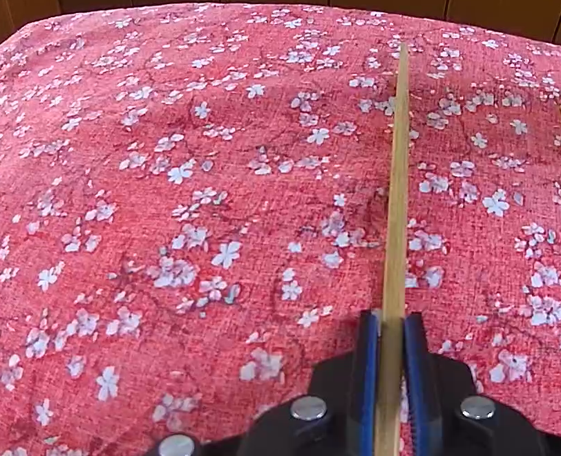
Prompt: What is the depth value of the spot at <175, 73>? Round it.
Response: 22 centimeters

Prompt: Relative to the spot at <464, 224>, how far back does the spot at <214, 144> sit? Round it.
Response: 4 centimeters

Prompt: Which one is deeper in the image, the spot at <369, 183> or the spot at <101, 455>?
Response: the spot at <369, 183>

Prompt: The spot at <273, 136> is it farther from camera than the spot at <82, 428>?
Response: yes

